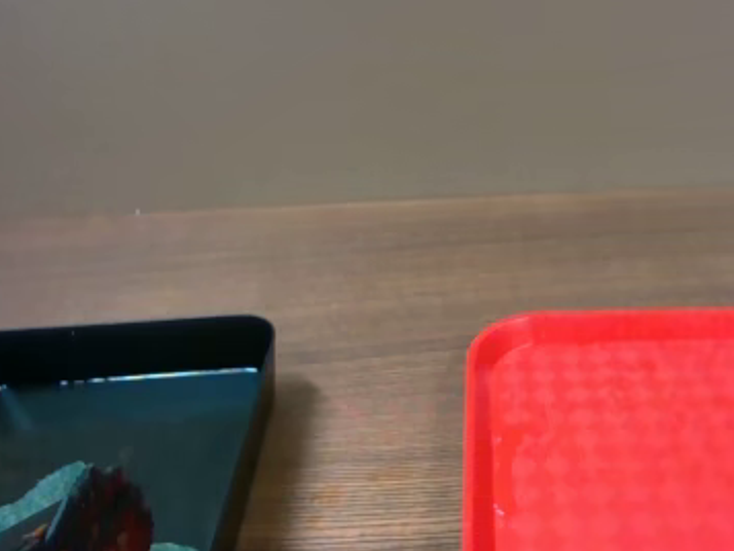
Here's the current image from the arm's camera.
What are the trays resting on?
They're resting on a brown wood-grain surface.

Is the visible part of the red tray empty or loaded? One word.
Empty

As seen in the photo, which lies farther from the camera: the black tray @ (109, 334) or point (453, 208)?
point (453, 208)

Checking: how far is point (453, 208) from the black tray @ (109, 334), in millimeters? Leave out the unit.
302

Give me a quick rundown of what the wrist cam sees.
A dark tray sits at the left and a bright red tray at the right, both cut off by the frame, on a brown wood-grain surface. Something dark red and some teal, rough-edged material show at the bottom left. Behind the surface is a plain grey-brown backdrop.

